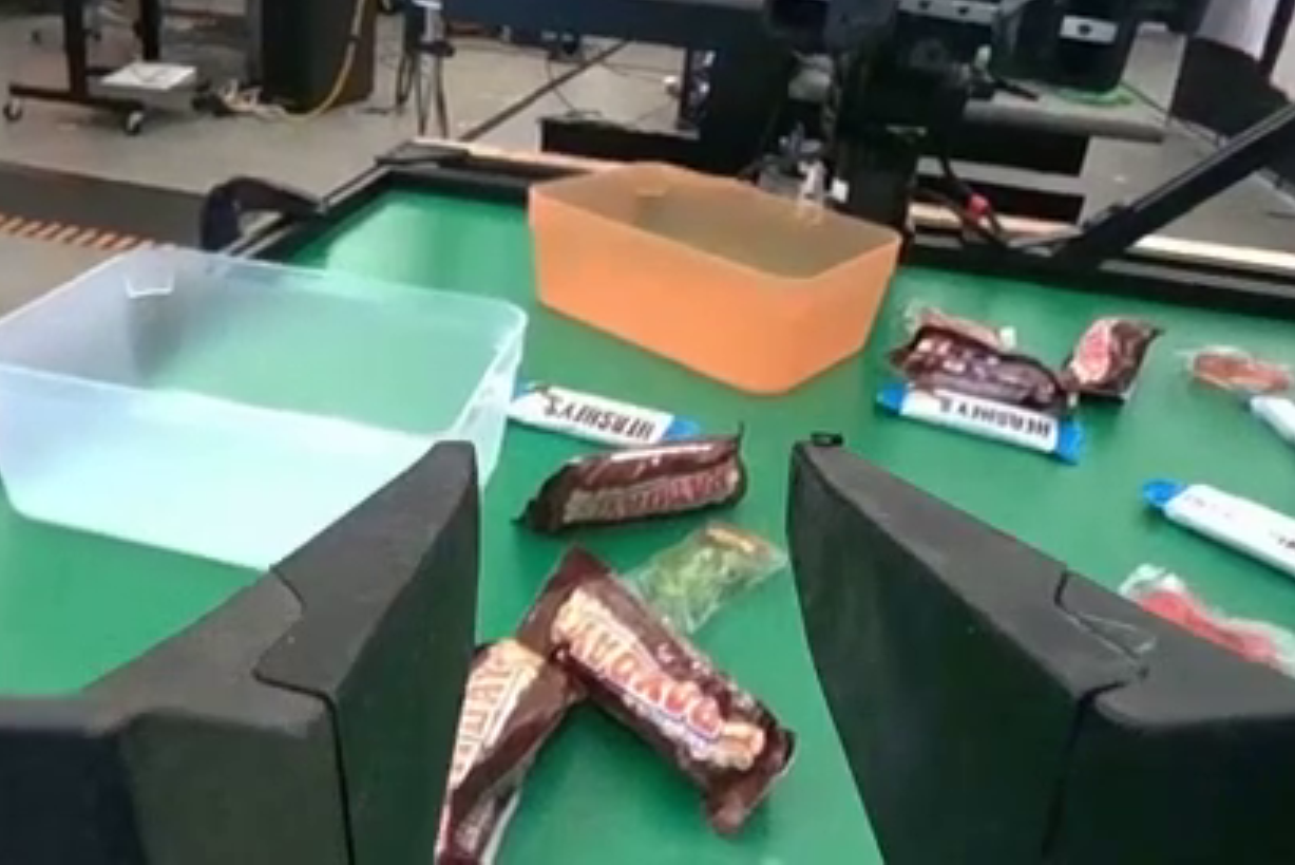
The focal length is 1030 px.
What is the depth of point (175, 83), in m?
4.206
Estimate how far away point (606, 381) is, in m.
0.517
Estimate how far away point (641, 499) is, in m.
0.391
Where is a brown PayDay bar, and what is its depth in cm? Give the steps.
Position in the image: (650, 679)
Edges: (546, 590), (765, 792)
Size in the image = √((765 − 546)² + (792 − 590)²) = 298 px
Actual size ≈ 8.9 cm
Distance from the camera = focal length × actual size ÷ size in the image = 1030 × 8.9 ÷ 298 = 30.8 cm
